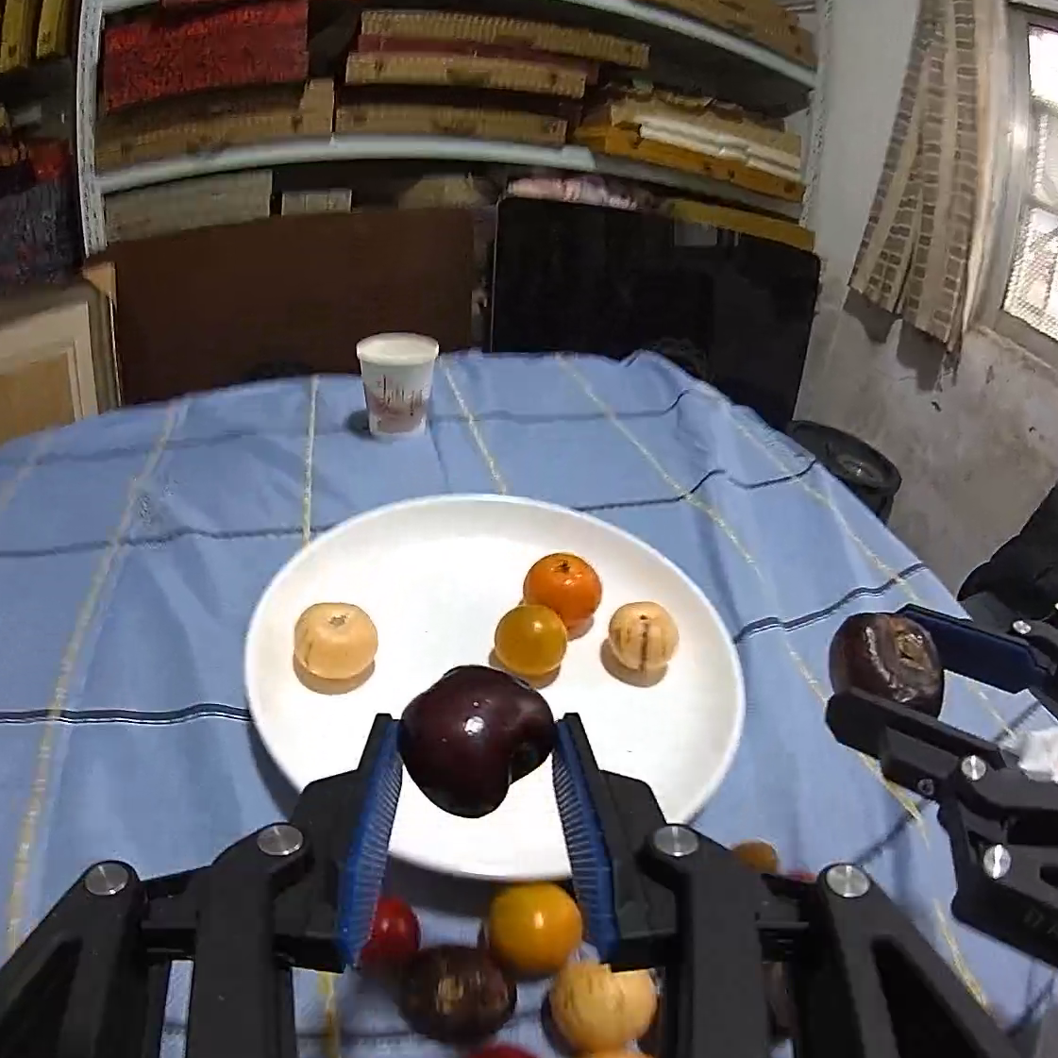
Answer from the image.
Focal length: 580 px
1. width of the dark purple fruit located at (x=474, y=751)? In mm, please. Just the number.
30
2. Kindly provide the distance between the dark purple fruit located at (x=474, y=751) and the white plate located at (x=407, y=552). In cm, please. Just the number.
26.7
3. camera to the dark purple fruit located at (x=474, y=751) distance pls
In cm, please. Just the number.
10.6
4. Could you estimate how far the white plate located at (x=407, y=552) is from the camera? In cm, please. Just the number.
36.4
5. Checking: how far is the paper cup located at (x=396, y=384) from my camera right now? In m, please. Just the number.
0.479
